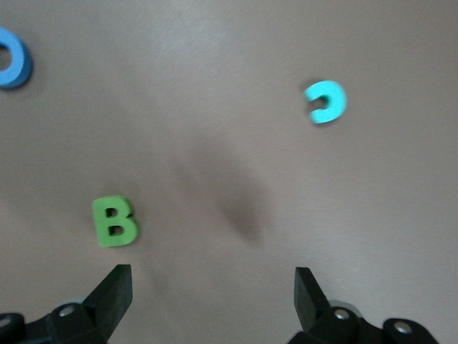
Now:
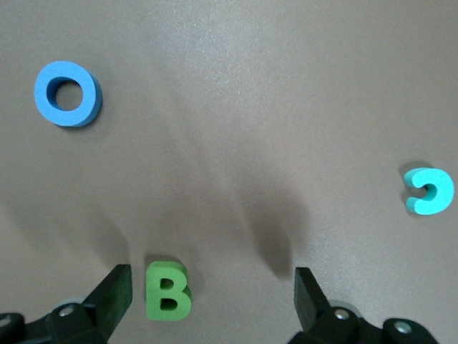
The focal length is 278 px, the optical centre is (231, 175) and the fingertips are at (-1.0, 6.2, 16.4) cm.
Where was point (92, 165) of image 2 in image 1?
[31, 119]
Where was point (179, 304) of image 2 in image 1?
[125, 230]
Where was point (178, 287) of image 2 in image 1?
[122, 214]
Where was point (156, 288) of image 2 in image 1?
[103, 217]
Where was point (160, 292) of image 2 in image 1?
[107, 220]
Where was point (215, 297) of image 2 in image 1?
[162, 227]
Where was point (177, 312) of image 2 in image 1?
[125, 237]
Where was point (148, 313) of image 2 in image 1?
[99, 241]
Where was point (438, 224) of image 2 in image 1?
[342, 129]
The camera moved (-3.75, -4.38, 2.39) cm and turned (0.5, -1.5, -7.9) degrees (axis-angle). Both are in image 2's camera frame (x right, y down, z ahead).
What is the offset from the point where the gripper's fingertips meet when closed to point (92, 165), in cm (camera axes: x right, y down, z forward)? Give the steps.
Same point in image 1: (31, 119)
Lens distortion: small
With the camera's turn undone = (31, 119) rotated by (-0.5, 1.5, 7.9) degrees = (51, 97)
Disparity in y = 97 - 165 = -68 px
Pixels from centre = 97 - 175 = -78 px
Depth = (focal length * move down - pixels from centre * move ahead) / disparity = (278 * (-4.38) - (-78) * 2.39) / (-68) = (-1217.64 - (-186.42)) / (-68) = -1031.22 / (-68) = 15.2 cm
Right of the camera = (x - centre x) * depth / focal length = (92 - 231) * 15.2 / 278 = -7.6 cm
Down from the camera = (y - centre y) * depth / focal length = (165 - 175) * 15.2 / 278 = -0.5 cm
Offset = (right, down, depth) - fingertips = (-7.6, -0.5, 15.2) - (-1.0, 6.2, 16.4) = (-6.6, -6.7, -1.2) cm
Between the fingers? no
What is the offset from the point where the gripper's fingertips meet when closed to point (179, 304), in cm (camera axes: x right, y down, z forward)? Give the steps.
Same point in image 1: (125, 230)
Lens distortion: small
With the camera's turn undone = (125, 230) rotated by (-0.5, 1.5, 7.9) degrees = (126, 217)
Disparity in y = 217 - 304 = -87 px
Pixels from centre = 217 - 175 = 42 px
Depth = (focal length * move down - pixels from centre * move ahead) / disparity = (278 * (-4.38) - 42 * 2.39) / (-87) = (-1217.64 - 100.38) / (-87) = -1318.02 / (-87) = 15.1 cm
Right of the camera = (x - centre x) * depth / focal length = (179 - 231) * 15.1 / 278 = -2.8 cm
Down from the camera = (y - centre y) * depth / focal length = (304 - 175) * 15.1 / 278 = 7.0 cm
Offset = (right, down, depth) - fingertips = (-2.8, 7.0, 15.1) - (-1.0, 6.2, 16.4) = (-1.8, 0.8, -1.3) cm
Between the fingers? yes
